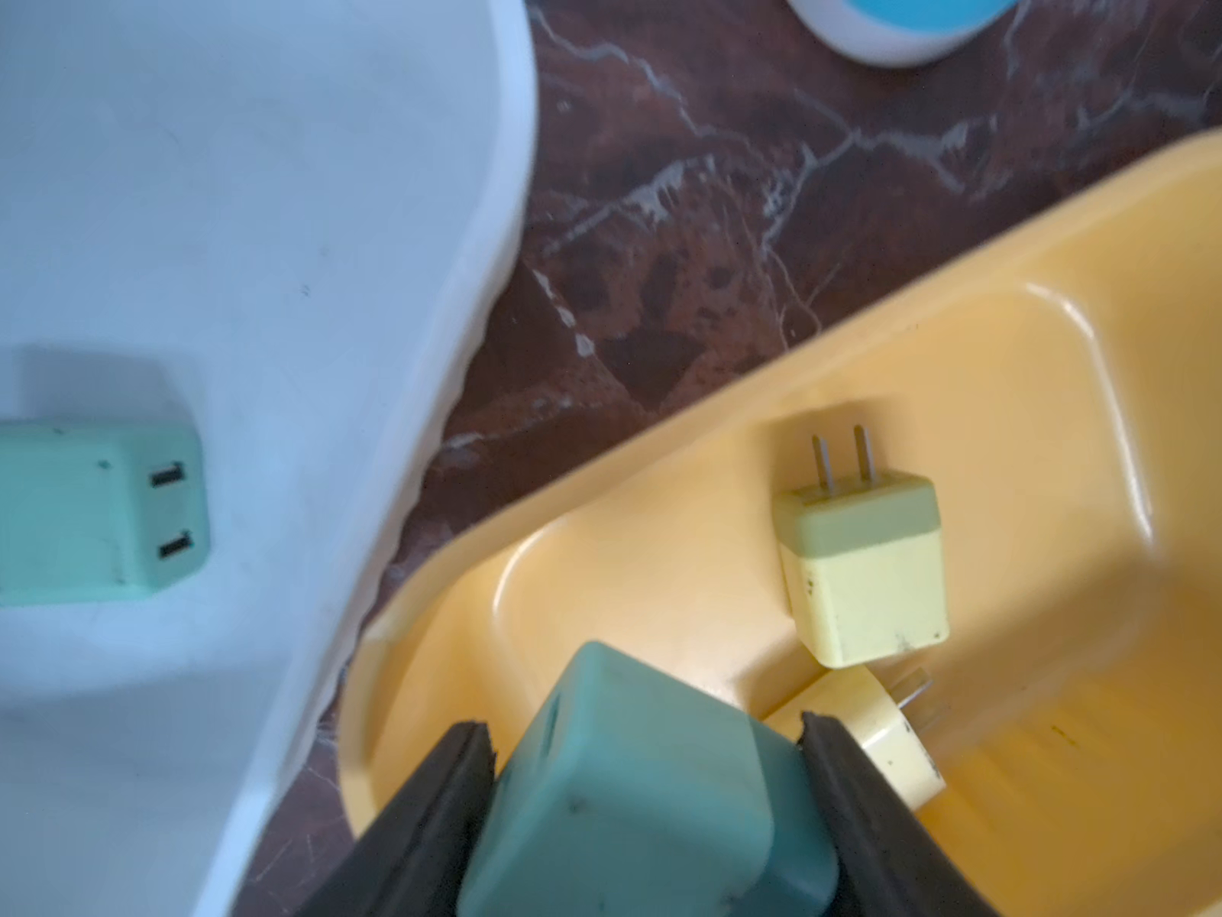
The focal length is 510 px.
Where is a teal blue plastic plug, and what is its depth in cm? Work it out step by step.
Position in the image: (63, 510)
Edge pixels: (56, 424), (66, 602)
Size in pixels = sqrt((66 - 56)^2 + (602 - 424)^2) = 178 px
Real size ≈ 4.1 cm
Depth = focal length * real size / size in pixels = 510 * 4.1 / 178 = 11.7 cm
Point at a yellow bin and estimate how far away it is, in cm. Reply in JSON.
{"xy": [1123, 380], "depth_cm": 16.4}
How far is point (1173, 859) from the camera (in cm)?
13.3
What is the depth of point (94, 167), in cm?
13.5
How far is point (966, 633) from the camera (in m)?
0.177
